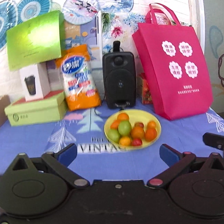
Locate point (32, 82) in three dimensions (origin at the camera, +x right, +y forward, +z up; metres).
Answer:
(-0.345, 0.479, 0.130)

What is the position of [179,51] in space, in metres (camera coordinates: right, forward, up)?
(0.295, 0.481, 0.271)

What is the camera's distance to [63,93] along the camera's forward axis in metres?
0.552

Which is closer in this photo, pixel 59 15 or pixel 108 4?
pixel 59 15

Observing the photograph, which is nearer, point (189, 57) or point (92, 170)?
point (92, 170)

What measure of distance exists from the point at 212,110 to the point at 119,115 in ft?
1.584

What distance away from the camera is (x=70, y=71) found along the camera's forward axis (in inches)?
20.67

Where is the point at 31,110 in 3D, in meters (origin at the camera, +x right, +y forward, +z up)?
(-0.341, 0.477, 0.008)

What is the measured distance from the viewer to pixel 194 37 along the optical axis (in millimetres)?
486

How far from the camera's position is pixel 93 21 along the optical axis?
1.743 ft

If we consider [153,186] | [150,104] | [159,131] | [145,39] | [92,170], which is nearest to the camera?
[153,186]

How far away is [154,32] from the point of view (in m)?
0.475

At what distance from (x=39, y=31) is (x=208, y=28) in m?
0.983

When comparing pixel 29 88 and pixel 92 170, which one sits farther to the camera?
pixel 29 88

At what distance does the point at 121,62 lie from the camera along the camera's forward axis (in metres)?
0.492

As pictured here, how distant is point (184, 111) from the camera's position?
0.467 m

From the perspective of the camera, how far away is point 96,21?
53.4 cm

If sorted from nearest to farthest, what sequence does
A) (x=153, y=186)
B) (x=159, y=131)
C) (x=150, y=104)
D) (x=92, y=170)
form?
(x=153, y=186) < (x=92, y=170) < (x=159, y=131) < (x=150, y=104)

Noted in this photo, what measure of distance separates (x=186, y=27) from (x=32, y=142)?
0.879m

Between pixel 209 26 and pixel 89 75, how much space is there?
85.7cm

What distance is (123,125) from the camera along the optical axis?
385mm

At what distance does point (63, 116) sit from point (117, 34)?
48.2 cm

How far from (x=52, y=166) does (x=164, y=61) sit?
53.1cm
